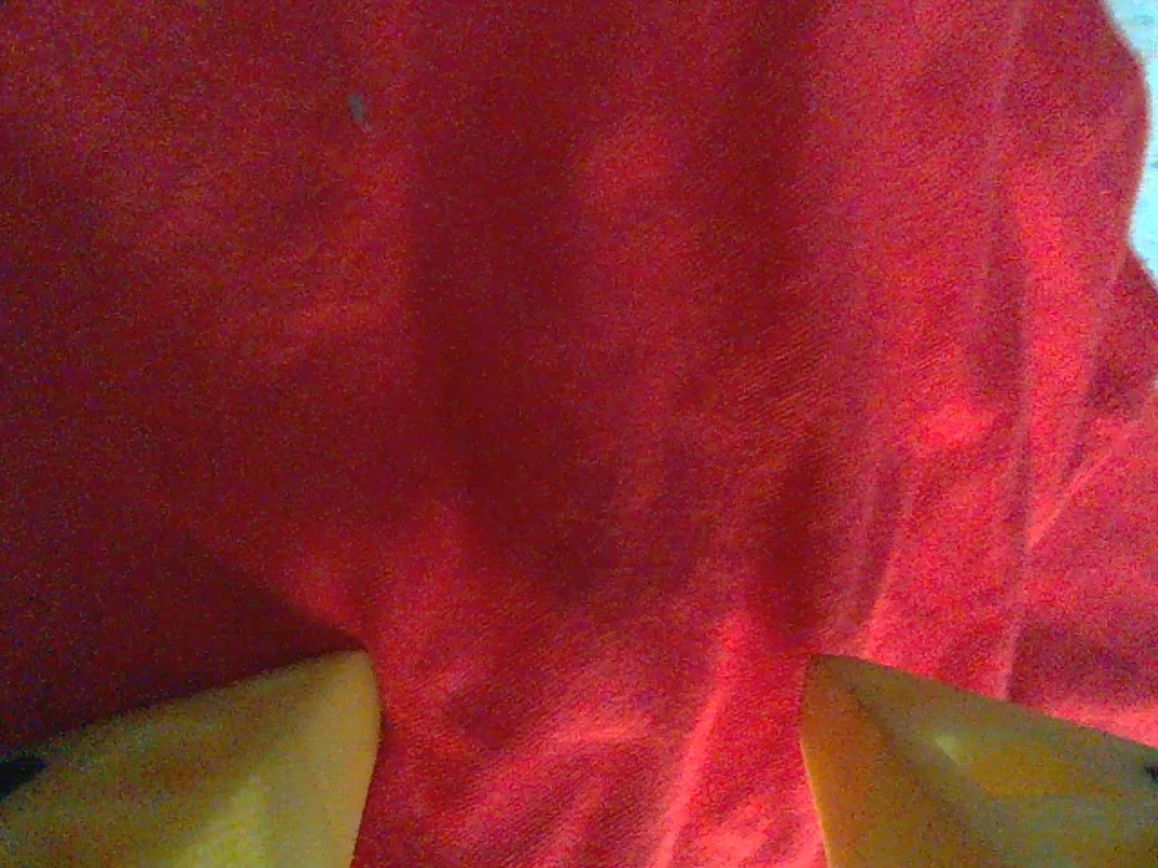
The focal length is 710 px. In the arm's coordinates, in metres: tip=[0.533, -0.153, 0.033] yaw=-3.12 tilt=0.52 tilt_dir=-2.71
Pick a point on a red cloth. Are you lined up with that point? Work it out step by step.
Red cloth: pixel (597, 362)
Where the gripper would land: (575, 675)
Error right in the picture ~ 0.006 m
Error up in the picture ~ 0.042 m
Picture right, in the arm's axes = (cos(yaw), sin(yaw)) = (cos(-3.12), sin(-3.12)) = (-1.000, -0.022)
Picture up, in the arm's axes = (-sin(yaw), cos(yaw)) = (0.022, -1.000)
Move = error right * picture right + error up * picture up = 0.006 * (-1.000, -0.022) + 0.042 * (0.022, -1.000) = (-0.005, -0.042) m
Target = tip + move = (0.533, -0.153) + (-0.005, -0.042) = (0.528, -0.195) m
Distance to move = sqrt((-0.005)**2 + (-0.042)**2) = 0.042 m
Lined up (within 0.02 m)? 0.042 >= 0.02, so no
